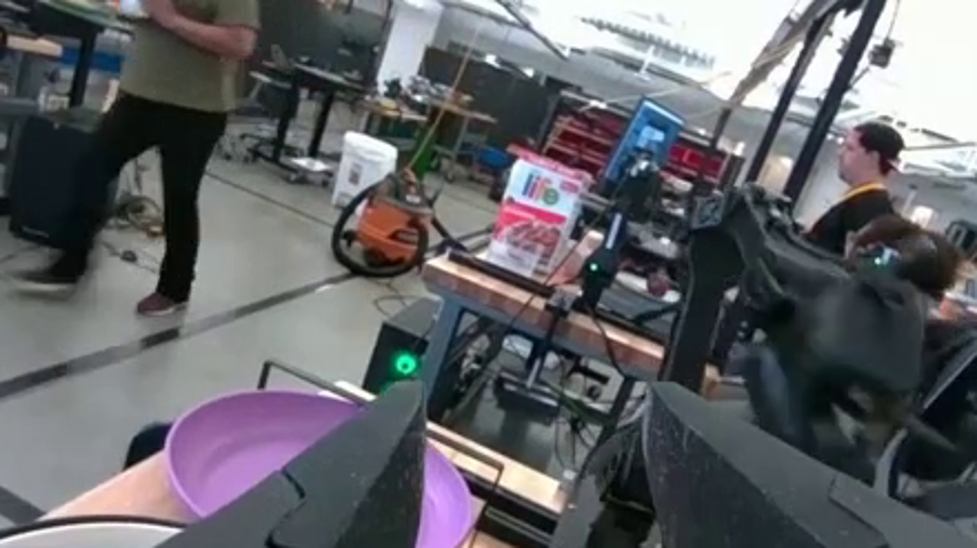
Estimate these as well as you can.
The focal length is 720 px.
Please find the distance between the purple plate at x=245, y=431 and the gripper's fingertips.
That's about 16.8 inches.
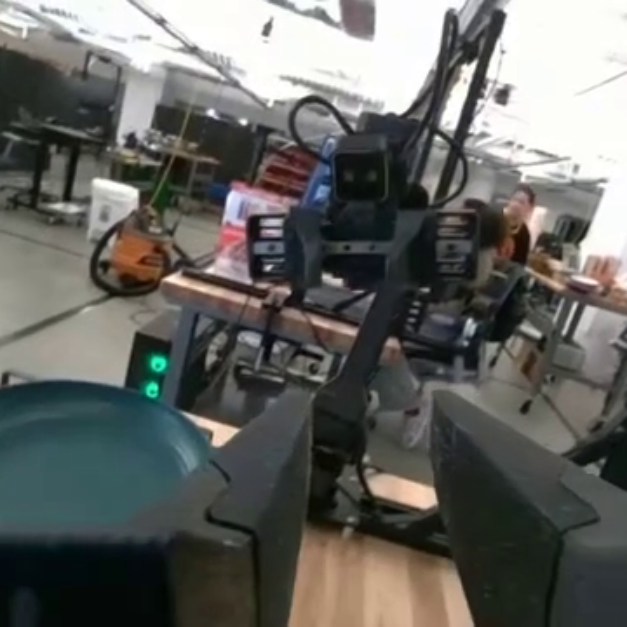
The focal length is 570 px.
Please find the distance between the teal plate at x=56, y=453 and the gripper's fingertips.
That's about 16.5 inches.
